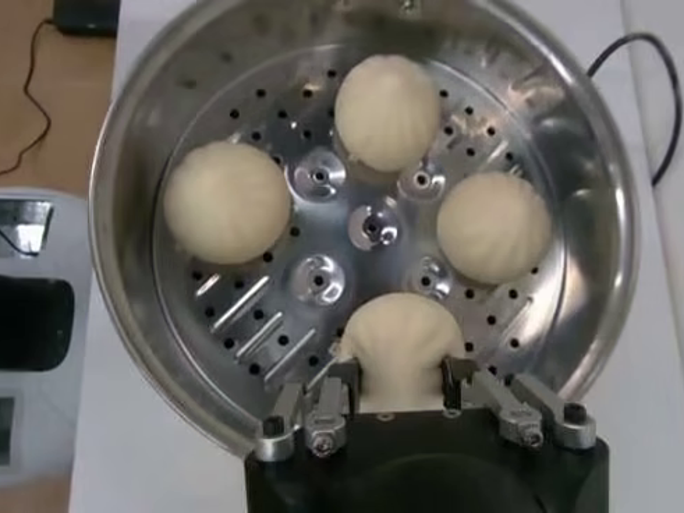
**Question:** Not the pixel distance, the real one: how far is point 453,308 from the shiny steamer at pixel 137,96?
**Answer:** 22.3 centimetres

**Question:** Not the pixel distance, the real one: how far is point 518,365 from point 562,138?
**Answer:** 15.1 centimetres

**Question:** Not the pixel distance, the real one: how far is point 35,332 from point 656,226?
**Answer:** 99.2 centimetres

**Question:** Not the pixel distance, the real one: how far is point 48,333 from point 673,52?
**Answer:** 104.5 centimetres

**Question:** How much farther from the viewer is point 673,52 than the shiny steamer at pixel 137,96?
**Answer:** 21.8 centimetres

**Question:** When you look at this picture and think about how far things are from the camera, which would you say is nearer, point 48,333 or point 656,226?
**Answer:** Point 656,226

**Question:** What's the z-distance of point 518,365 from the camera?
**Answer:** 29.2 centimetres

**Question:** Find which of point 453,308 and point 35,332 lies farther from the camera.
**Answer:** Point 35,332

